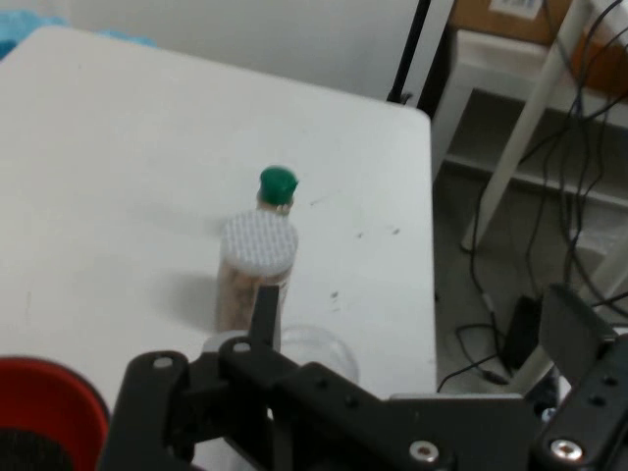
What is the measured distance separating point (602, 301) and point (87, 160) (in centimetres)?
63.7

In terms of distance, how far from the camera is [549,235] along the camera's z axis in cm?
164.2

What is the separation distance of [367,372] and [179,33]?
0.982 metres

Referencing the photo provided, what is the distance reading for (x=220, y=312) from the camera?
1.795 feet

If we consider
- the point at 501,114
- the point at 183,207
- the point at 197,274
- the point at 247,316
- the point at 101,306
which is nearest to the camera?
the point at 247,316

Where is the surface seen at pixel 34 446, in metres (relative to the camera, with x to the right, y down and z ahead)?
(-0.210, 0.160, 0.450)

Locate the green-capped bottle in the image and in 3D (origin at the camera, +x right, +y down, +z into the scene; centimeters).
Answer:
(278, 186), at (-3.5, -4.7, 57.4)

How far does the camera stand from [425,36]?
125.5cm

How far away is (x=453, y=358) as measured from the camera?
1.279 meters

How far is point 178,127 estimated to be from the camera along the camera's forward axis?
77.8cm

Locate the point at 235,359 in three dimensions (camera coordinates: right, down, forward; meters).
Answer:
(-0.018, 0.028, 0.134)

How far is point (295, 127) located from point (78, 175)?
0.296 m

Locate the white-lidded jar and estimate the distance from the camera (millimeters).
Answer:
[255, 267], 479 millimeters

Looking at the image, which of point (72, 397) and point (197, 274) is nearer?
point (72, 397)

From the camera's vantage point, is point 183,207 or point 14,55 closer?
point 183,207

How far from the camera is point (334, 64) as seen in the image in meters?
1.311

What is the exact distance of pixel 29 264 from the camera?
0.582 metres

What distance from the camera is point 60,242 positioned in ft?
1.991

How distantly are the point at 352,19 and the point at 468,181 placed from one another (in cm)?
69.3
